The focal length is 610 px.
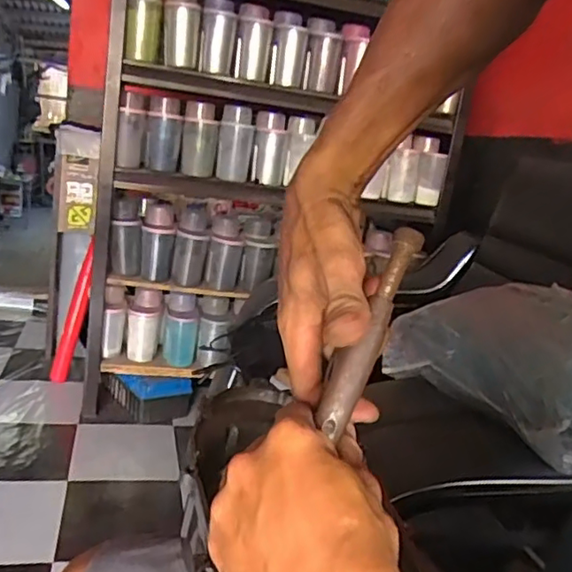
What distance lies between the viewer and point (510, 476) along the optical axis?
699mm

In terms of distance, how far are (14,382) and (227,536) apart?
1.924m

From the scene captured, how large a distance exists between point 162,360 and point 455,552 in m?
1.167

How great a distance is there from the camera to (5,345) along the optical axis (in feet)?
7.655

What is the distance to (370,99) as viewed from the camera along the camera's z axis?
39.6 cm

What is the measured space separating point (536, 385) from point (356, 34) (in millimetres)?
1386

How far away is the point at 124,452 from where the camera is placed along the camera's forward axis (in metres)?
1.634

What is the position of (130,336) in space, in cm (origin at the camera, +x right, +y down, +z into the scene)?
(-47.8, 15.7, 186.1)

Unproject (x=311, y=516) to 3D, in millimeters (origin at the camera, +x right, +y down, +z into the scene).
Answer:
(11, 102, 269)

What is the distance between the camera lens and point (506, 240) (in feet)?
4.672

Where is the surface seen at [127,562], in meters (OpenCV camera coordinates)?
(-0.124, 0.218, 0.475)

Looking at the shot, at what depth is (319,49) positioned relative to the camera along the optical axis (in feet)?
5.784

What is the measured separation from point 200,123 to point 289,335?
1.475 m

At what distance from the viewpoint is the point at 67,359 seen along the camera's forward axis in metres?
2.044

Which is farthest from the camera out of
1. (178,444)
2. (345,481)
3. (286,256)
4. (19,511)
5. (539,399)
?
(178,444)

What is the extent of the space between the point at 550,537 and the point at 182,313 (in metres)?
1.222

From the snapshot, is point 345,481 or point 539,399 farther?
point 539,399

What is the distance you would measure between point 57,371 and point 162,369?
471 millimetres

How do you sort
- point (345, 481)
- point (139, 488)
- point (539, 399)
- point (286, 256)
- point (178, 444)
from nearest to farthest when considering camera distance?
point (345, 481)
point (286, 256)
point (539, 399)
point (139, 488)
point (178, 444)

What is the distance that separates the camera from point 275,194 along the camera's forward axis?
6.085 ft

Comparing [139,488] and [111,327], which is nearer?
[139,488]

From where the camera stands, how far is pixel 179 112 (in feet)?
5.714

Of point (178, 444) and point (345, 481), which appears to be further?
point (178, 444)
